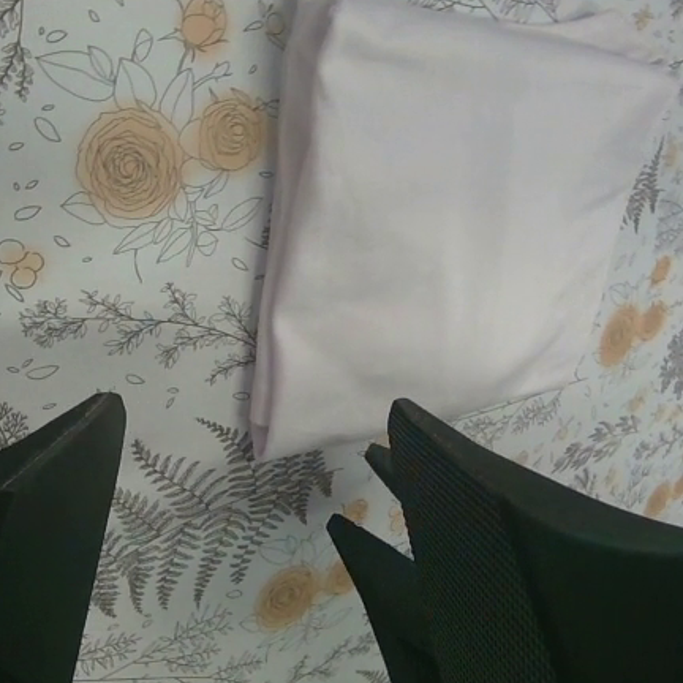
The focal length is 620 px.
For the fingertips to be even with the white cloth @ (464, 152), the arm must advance 149 millimetres.
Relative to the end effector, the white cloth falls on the right.
